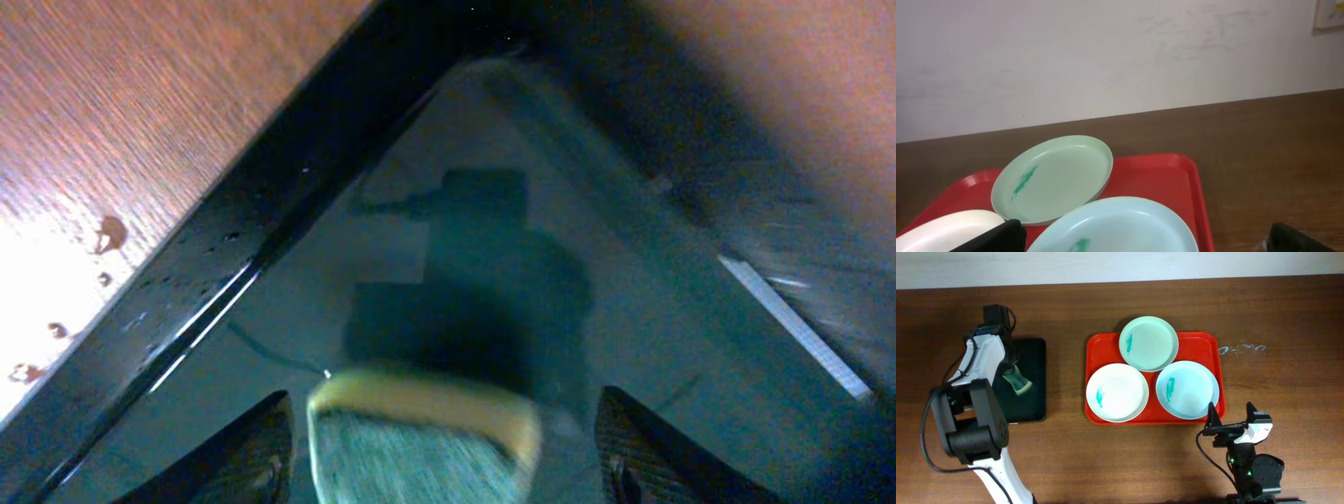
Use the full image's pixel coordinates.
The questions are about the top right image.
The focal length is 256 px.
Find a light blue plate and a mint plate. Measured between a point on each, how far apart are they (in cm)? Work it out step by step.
Light blue plate: at (1124, 236), depth ~ 30.1 cm
Mint plate: at (1054, 176), depth ~ 42.1 cm
Gap in the image plane ~ 13.7 cm
Depth gap = 42.1 - 30.1 = 12.0 cm
Straight-line distance = sqrt(gap in the image plane**2 + depth gap**2) = sqrt(13.7**2 + 12.0**2) = 18.2 cm
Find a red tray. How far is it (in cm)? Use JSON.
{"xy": [1190, 176], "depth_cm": 37.5}
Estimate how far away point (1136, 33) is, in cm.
53.8
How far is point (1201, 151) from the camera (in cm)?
44.1
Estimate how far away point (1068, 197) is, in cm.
37.9
